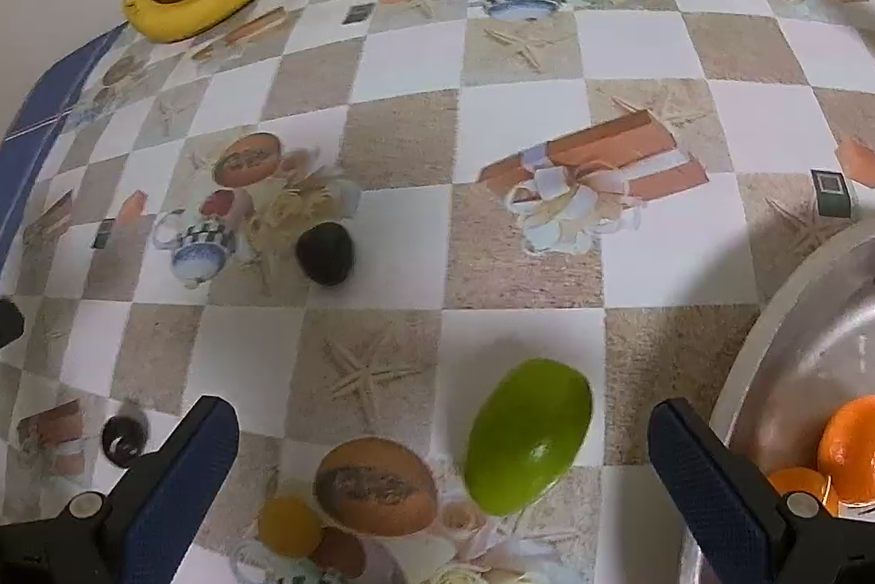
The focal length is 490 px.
(1) Suppose someone rolled the green mango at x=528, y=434 directly at the dark fruit at x=324, y=251. Would it head toward the right or left of the photo?
Solution: left
(2) Which way would a fan aimed from the dark fruit at x=324, y=251 at the green mango push the air, right or left as seen by the camera?
Solution: right
(3) Tearing strips off a print of this image starting at its bottom, which of the green mango or the dark fruit at x=324, y=251 is torn away first?
Solution: the green mango
